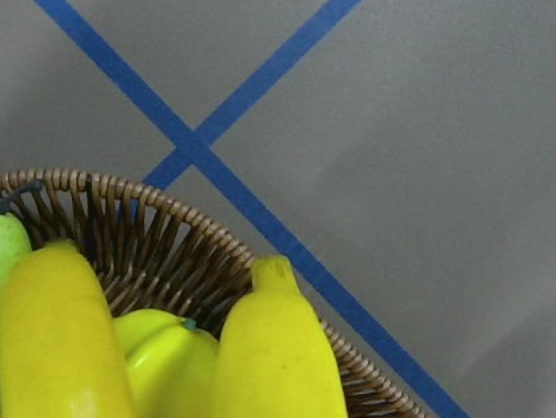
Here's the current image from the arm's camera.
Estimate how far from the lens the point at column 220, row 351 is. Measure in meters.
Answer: 0.163
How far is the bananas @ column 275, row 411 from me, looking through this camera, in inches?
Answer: 5.7
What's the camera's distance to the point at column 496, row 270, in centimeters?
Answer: 28.7
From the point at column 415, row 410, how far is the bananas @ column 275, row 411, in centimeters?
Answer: 11.5
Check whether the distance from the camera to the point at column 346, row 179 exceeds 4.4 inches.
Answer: yes
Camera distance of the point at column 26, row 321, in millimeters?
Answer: 184
